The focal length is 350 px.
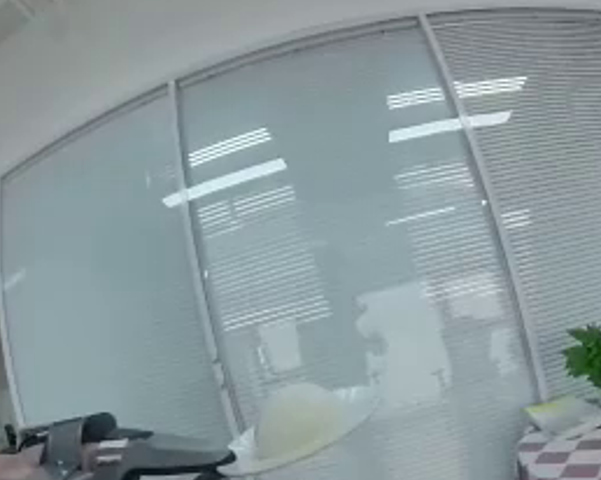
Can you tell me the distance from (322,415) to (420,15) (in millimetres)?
1723

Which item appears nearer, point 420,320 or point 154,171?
point 420,320

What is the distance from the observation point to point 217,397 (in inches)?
47.06

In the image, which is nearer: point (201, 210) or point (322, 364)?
point (322, 364)

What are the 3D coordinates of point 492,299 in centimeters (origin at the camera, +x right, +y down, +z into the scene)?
(65.8, 18.3, 108.6)

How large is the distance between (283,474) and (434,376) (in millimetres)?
650

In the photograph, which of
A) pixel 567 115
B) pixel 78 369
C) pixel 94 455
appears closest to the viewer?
pixel 94 455

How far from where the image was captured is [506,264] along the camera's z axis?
1.11m

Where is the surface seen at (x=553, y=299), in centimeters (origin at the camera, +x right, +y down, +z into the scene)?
(87.8, 17.0, 102.4)

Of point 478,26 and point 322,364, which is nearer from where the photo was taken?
point 322,364

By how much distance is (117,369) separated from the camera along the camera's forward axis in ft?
4.32

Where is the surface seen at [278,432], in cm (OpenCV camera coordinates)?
(-2.3, 14.9, 25.4)

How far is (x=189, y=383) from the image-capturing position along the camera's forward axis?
123.3cm

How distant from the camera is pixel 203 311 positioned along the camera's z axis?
1.29m

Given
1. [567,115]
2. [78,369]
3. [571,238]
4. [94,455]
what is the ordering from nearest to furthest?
1. [94,455]
2. [571,238]
3. [567,115]
4. [78,369]

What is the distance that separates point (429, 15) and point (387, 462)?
1.85 metres

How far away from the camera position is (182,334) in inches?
50.70

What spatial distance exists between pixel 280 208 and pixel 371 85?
62.0 centimetres

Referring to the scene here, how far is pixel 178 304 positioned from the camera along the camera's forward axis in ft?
4.34

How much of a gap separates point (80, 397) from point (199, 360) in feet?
2.00

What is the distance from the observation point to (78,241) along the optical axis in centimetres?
152.0

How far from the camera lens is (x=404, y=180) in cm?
127.2

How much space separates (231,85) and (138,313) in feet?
3.29
